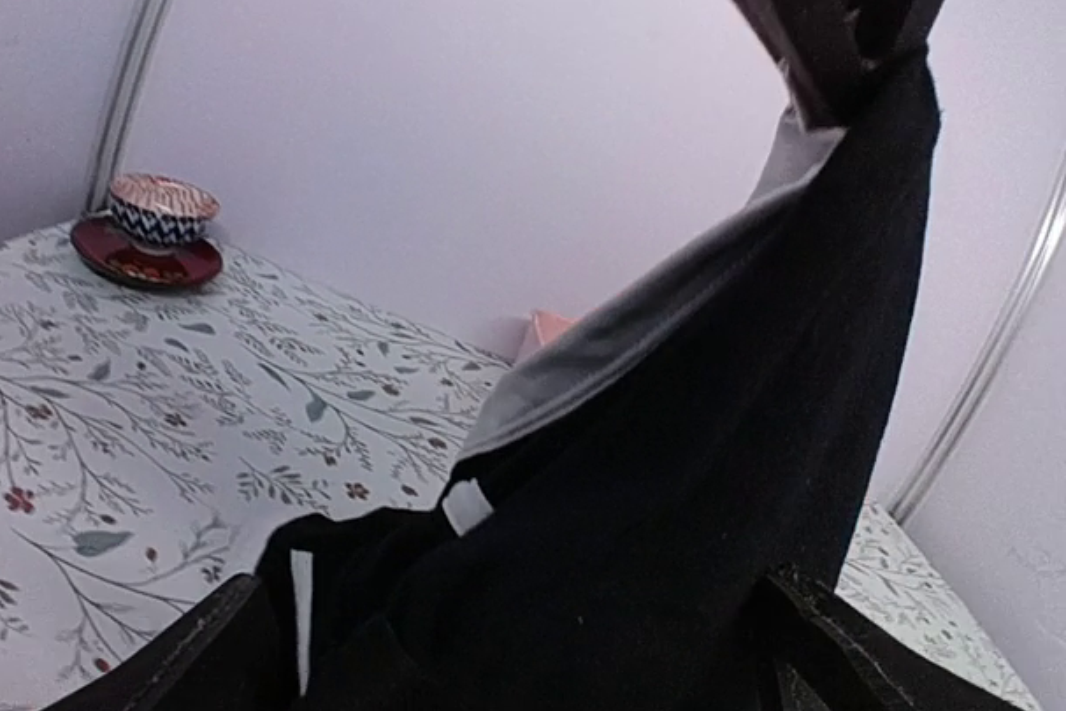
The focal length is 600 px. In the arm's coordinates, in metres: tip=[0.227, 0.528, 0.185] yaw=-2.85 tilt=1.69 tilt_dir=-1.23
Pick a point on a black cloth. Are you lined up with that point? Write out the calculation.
Black cloth: pixel (641, 622)
Where the gripper would land if lowered vertically: (515, 608)
Offset right in the picture: about 0.015 m
Offset up in the picture: about -0.012 m
Picture right, in the arm's axes = (cos(yaw), sin(yaw)) = (cos(-2.85), sin(-2.85)) = (-0.958, -0.287)
Picture up, in the arm's axes = (-sin(yaw), cos(yaw)) = (0.287, -0.958)
Move = offset right * picture right + offset up * picture up = 0.015 * (-0.958, -0.287) + (-0.012) * (0.287, -0.958) = (-0.018, 0.007) m
Goal = tip + move = (0.227, 0.528) + (-0.018, 0.007) = (0.209, 0.535) m
Distance to move = sqrt((-0.018)^2 + 0.007^2) = 0.019 m
Lined up (within 0.02 m)? 0.019 < 0.02, so yes
